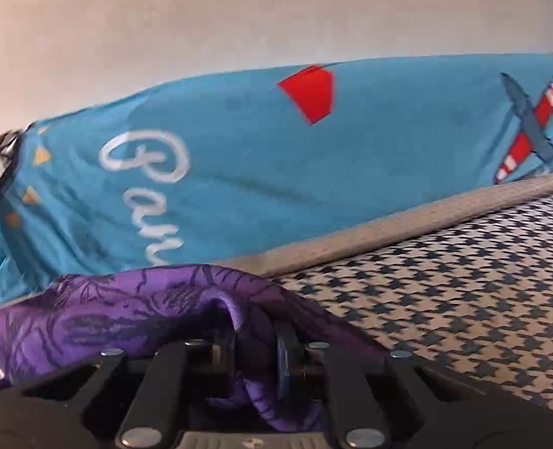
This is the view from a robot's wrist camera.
Question: Is pixel (70, 201) less than 20 centimeters from the camera?
Answer: No.

Question: What's the distance from my viewpoint to pixel (86, 118)?
Answer: Around 34.1 centimeters.

Question: Which is more close to camera, the long blue printed cushion at (301, 168) or pixel (344, 296)?
Answer: Pixel (344, 296).

Question: What's the distance from my viewpoint to pixel (387, 21)?
Answer: Around 41.7 centimeters.

Question: Between pixel (387, 21) and the long blue printed cushion at (301, 168), what's the distance?
Answer: Around 23.7 centimeters.

Question: What's the camera's distance to pixel (532, 38)?
Answer: Around 45.9 centimeters.

